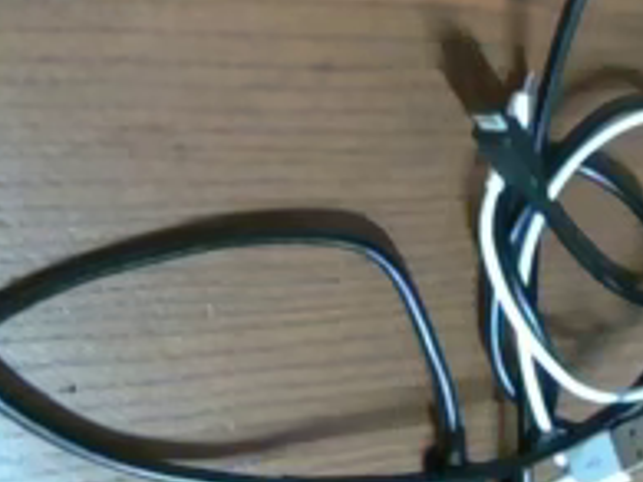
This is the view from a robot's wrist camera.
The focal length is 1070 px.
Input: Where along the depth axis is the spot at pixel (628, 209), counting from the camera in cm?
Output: 29.7cm.
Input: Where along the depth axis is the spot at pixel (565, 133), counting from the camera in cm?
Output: 28.1cm.
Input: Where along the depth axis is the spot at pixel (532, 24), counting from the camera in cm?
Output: 26.9cm.
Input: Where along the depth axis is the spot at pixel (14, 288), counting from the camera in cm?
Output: 22.8cm.
